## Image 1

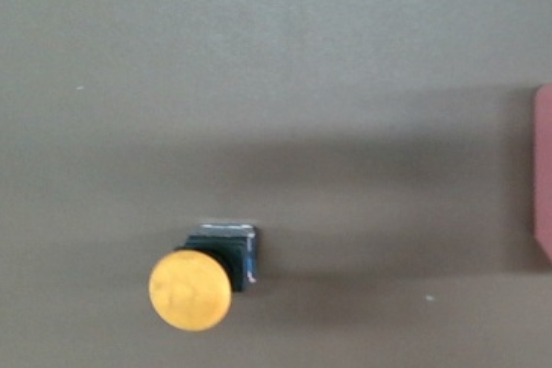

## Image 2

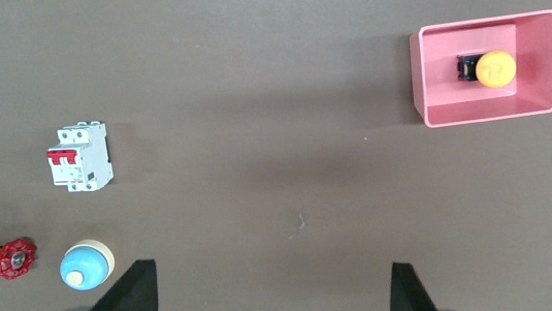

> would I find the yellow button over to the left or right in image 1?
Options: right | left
left
